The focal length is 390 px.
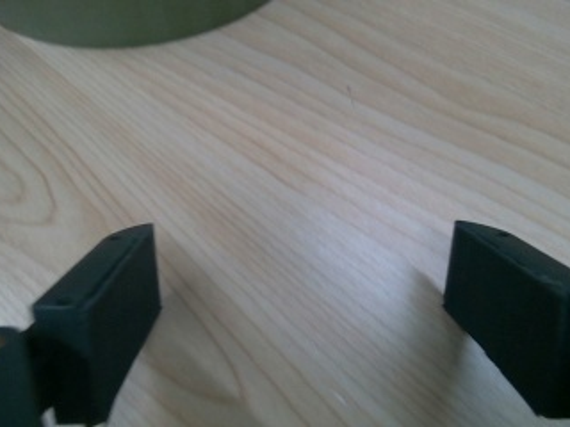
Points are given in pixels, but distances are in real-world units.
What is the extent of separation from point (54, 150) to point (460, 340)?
135mm

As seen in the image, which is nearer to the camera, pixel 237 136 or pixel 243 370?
pixel 243 370

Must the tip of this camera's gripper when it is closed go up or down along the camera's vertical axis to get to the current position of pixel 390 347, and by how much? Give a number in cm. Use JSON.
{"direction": "down", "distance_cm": 2.8}

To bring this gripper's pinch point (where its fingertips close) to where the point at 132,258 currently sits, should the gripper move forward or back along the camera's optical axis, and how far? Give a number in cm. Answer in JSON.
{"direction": "back", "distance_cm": 3.9}

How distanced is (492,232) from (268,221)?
5.9 cm

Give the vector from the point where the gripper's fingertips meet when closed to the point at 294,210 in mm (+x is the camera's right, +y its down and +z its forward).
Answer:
(-1, -7, 5)

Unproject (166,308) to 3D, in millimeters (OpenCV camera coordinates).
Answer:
(-31, 25, 101)

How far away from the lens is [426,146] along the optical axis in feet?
0.433

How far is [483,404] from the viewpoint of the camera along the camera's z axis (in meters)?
0.093

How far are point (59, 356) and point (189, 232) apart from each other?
5.8 cm

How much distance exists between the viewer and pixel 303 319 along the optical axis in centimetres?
10.2

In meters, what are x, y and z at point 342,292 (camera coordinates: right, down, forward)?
(0.016, 0.021, 0.106)

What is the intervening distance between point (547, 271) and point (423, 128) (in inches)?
3.12

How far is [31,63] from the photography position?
0.477ft

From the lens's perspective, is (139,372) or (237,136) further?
(237,136)

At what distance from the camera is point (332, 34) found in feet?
0.523

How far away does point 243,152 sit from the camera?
0.420 ft

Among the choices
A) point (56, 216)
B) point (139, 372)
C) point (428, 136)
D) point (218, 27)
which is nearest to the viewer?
point (139, 372)

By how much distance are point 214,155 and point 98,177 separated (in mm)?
37

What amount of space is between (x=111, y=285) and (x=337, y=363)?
0.193ft

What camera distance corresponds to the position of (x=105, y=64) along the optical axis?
0.480 ft

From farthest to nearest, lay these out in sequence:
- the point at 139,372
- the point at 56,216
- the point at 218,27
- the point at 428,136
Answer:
the point at 218,27, the point at 428,136, the point at 56,216, the point at 139,372

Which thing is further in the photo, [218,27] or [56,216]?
[218,27]

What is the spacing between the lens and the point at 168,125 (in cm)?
13.2

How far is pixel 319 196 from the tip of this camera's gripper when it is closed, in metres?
0.016

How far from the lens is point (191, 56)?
0.493ft

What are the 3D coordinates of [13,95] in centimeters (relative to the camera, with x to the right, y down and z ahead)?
(-10.0, -4.4, 13.7)
